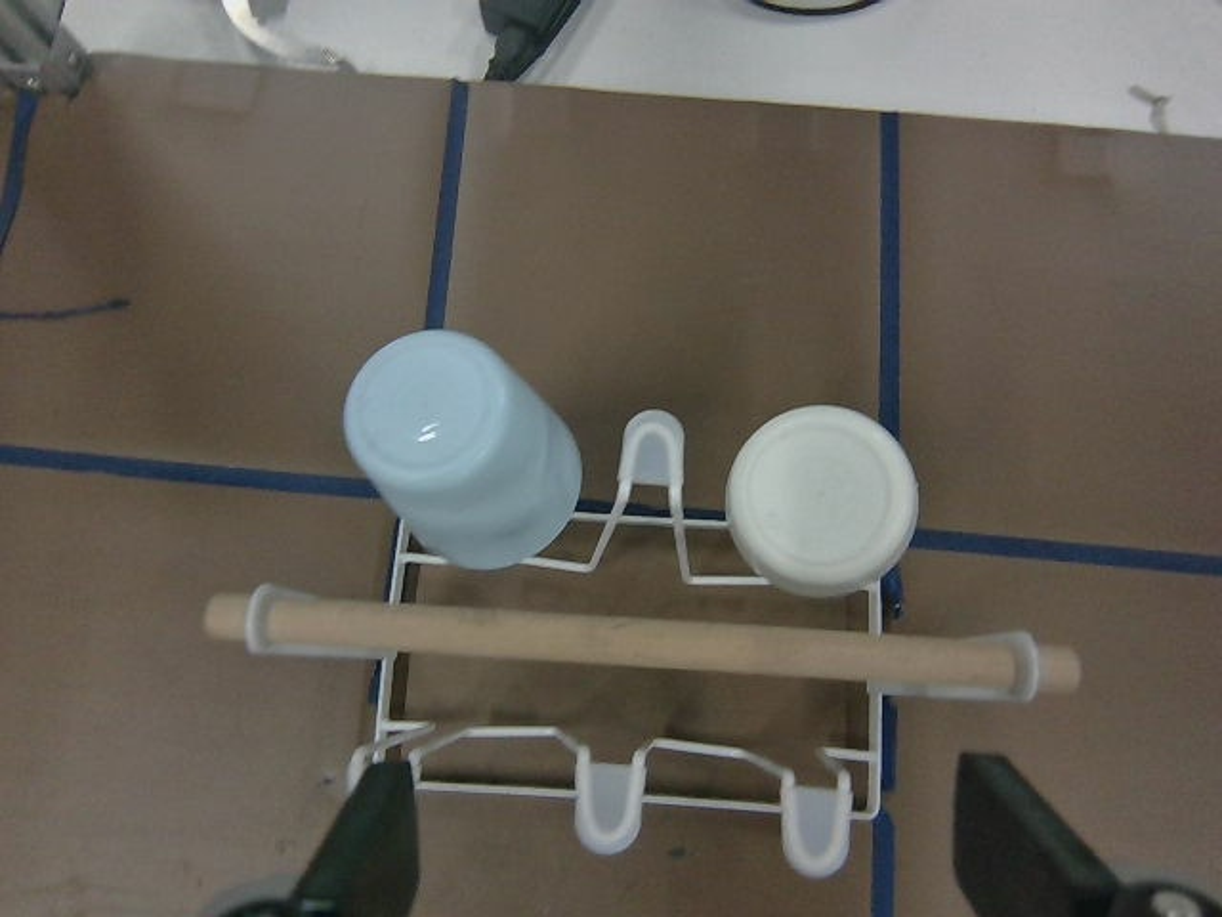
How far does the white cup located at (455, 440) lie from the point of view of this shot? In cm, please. 28.2 cm
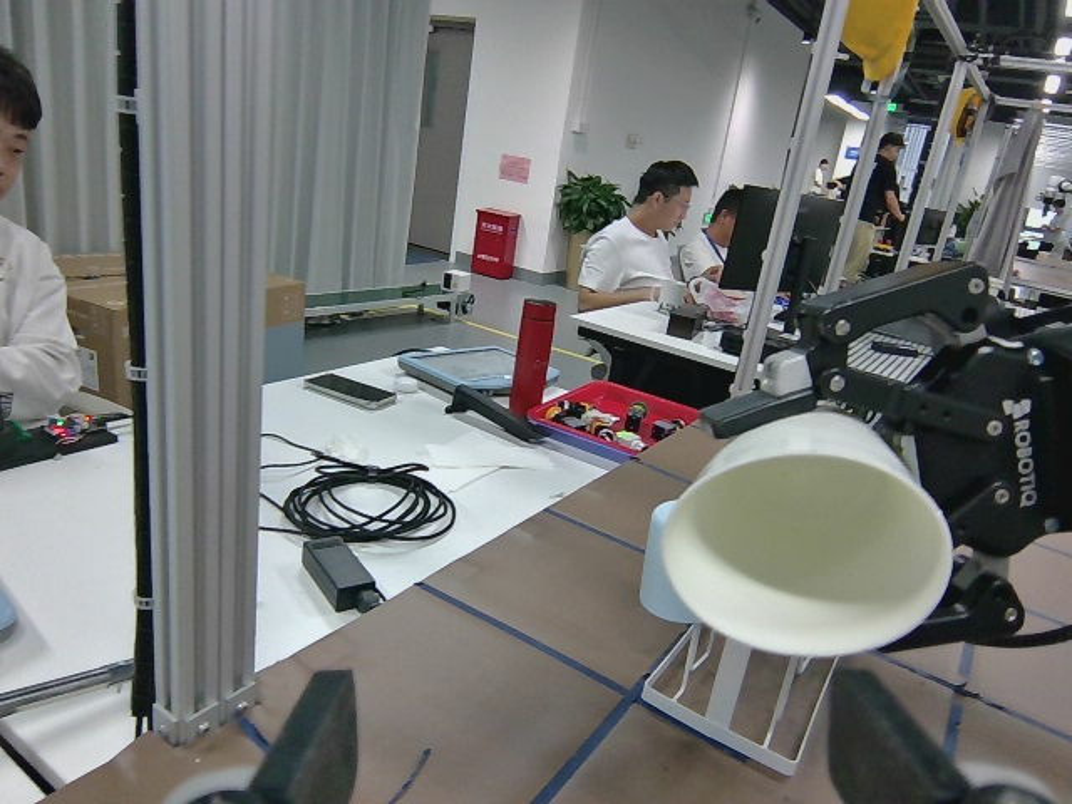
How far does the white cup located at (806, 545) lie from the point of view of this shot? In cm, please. 26.7 cm
